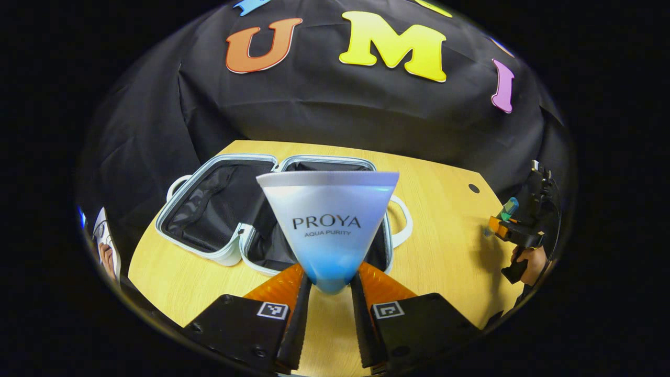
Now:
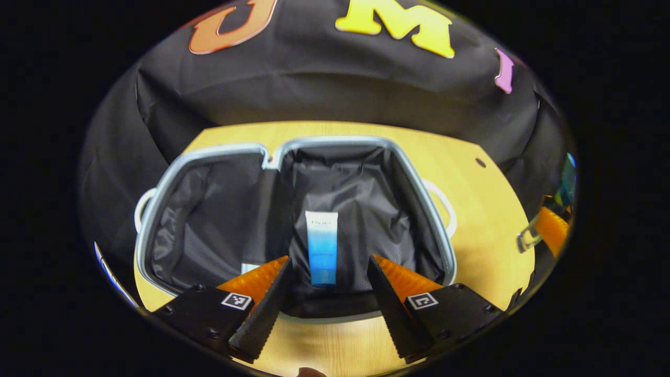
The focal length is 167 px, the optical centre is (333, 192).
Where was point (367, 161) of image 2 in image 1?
hidden
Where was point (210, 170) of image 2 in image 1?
[235, 169]
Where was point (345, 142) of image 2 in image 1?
[334, 161]
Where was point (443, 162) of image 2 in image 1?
[428, 184]
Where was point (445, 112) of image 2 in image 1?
[439, 139]
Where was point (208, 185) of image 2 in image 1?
[231, 179]
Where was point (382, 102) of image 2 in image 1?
[379, 131]
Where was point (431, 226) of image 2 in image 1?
[381, 225]
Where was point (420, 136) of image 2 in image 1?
[413, 161]
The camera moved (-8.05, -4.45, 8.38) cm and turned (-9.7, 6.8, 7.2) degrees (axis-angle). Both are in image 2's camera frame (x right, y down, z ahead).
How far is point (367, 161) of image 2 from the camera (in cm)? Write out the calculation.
Same point in image 1: hidden, so can't triangulate
Estimated depth ≈ 32.6 cm
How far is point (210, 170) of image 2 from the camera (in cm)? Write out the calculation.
Same point in image 1: (235, 169)
Lens distortion: too large to triangulate
Estimated depth ≈ 24.4 cm
